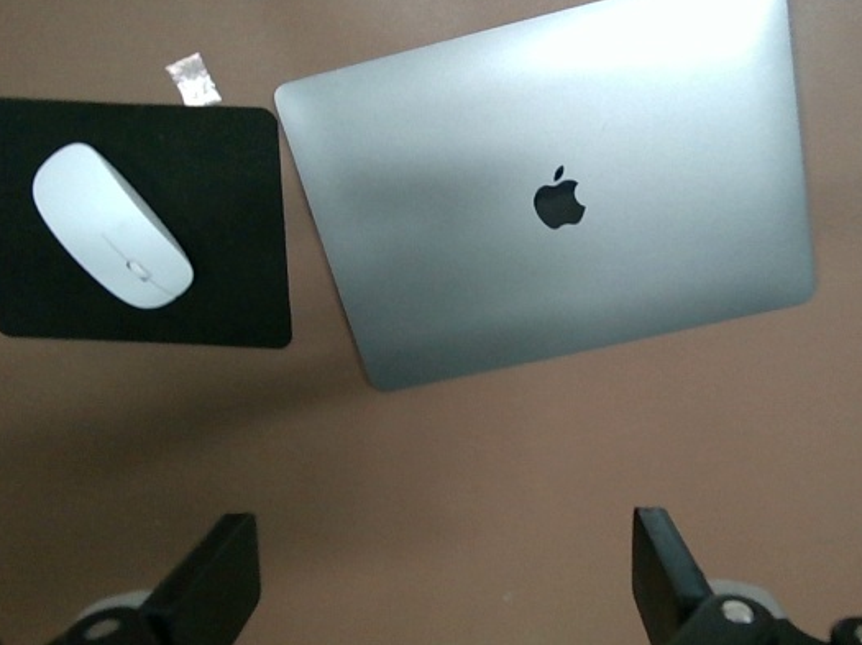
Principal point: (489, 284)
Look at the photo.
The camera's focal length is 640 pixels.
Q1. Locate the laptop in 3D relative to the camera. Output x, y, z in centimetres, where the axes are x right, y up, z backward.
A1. (5.2, 6.4, -39.2)

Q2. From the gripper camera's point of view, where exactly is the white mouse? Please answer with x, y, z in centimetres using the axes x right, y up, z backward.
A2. (-24.1, 4.0, -39.0)

